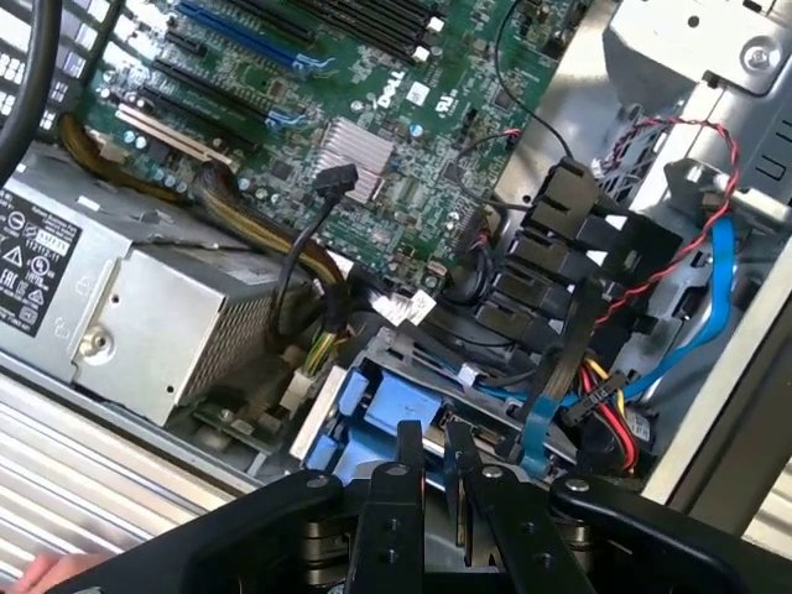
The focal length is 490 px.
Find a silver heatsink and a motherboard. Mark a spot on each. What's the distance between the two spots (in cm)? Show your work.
Silver heatsink: at (348, 142), depth: about 32.3 cm
Motherboard: at (285, 92), depth: about 33.3 cm
Difference across the image: about 5.9 cm
Depth difference = 33.3 - 32.3 = 1.0 cm
Straight-line distance = sqrt(difference across the image^2 + depth difference^2) = sqrt(5.9^2 + 1.0^2) = 6.0 cm
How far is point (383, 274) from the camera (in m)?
0.339
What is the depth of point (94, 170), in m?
0.283
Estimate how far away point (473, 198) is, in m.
0.333
